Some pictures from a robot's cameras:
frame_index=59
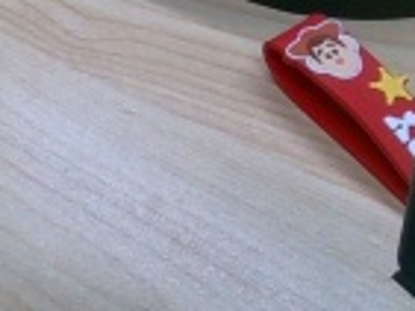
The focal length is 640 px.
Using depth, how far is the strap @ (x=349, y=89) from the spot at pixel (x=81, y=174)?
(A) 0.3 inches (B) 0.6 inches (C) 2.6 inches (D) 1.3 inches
C
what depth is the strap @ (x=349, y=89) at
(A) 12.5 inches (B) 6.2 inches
B
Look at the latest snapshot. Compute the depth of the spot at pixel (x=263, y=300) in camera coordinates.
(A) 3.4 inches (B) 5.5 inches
B
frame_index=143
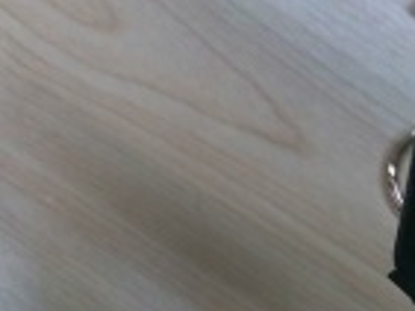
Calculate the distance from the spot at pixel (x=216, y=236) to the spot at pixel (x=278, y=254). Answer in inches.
0.5 inches
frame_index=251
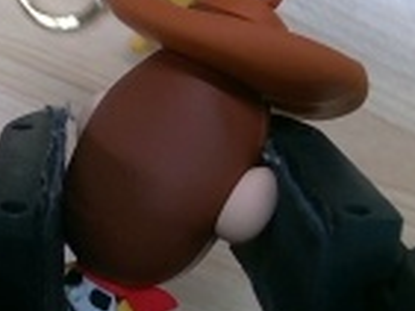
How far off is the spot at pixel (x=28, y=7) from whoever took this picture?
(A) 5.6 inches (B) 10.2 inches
A
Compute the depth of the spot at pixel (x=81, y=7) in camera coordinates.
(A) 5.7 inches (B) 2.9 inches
A
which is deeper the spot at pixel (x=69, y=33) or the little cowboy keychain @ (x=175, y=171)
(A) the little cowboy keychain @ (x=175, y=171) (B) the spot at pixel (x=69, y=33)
B
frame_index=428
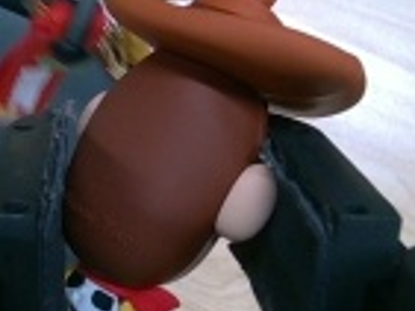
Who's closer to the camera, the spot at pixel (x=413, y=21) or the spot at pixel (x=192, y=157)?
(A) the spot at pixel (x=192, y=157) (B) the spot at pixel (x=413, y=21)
A
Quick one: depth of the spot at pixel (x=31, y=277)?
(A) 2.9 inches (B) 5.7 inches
A
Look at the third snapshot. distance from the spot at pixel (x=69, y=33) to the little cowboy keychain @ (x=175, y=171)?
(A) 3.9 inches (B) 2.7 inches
B
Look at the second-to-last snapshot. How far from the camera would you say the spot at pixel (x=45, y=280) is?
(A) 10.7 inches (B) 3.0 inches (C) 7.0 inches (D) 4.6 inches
B
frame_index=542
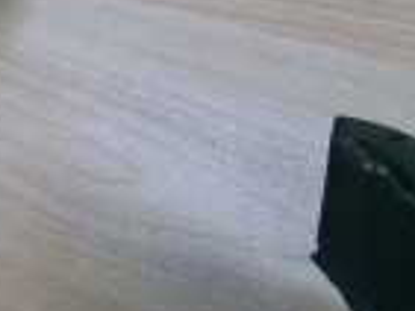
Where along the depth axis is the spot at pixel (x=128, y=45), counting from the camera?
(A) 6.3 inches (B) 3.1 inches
A
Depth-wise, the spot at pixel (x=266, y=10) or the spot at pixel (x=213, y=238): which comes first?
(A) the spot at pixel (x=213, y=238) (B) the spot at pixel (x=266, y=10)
A
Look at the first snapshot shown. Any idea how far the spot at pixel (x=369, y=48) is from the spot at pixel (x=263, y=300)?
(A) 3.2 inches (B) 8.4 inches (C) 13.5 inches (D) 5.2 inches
A
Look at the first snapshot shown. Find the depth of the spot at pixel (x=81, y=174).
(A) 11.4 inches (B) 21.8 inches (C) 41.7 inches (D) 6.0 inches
D
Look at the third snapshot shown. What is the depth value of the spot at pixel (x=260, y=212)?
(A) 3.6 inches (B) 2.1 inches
A
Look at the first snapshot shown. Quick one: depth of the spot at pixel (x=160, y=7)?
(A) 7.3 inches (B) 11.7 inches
A
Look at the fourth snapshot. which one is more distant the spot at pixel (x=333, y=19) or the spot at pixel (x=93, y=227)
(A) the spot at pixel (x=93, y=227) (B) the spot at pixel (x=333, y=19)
B
